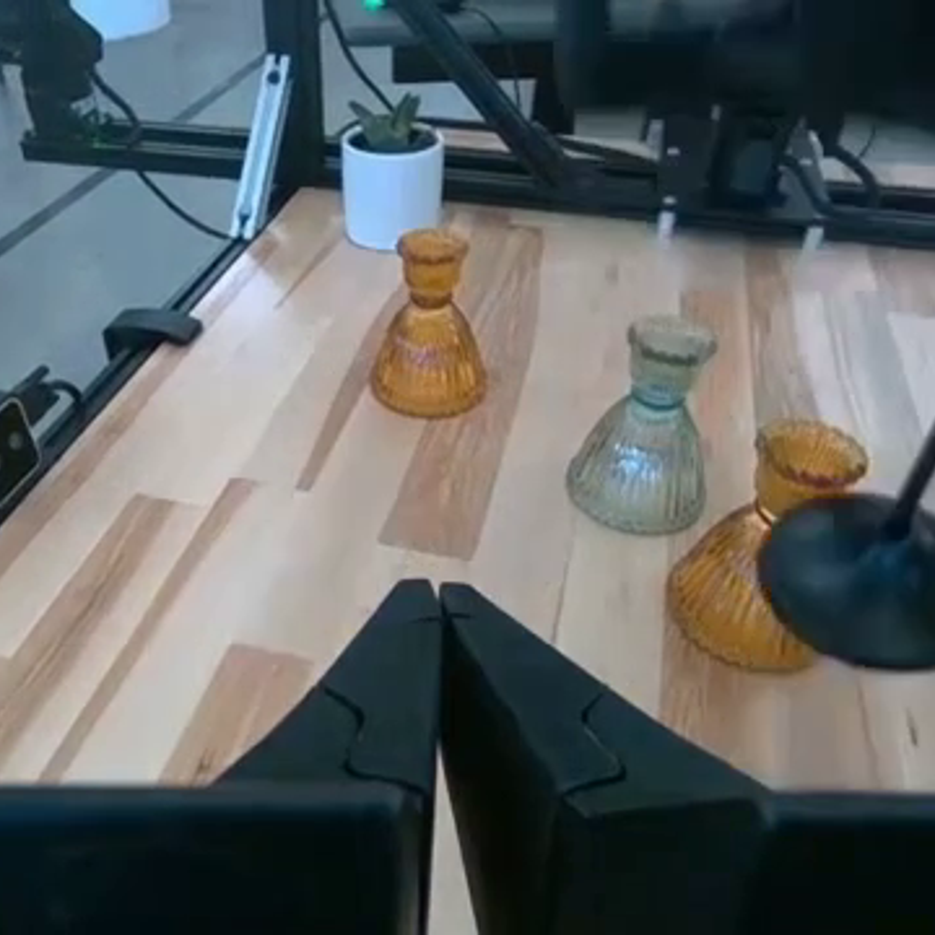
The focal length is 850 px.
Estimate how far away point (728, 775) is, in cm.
6.1
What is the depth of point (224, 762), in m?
0.315
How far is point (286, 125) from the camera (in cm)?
68.1
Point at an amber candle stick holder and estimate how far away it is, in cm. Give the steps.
Position in the image: (427, 367)
Opposite edges: (429, 229), (429, 416)
Size in the image = 416 − 229 = 187 px
Actual size ≈ 10.0 cm
Distance = focal length × actual size / size in the image = 850 × 10.0 / 187 = 45.5 cm
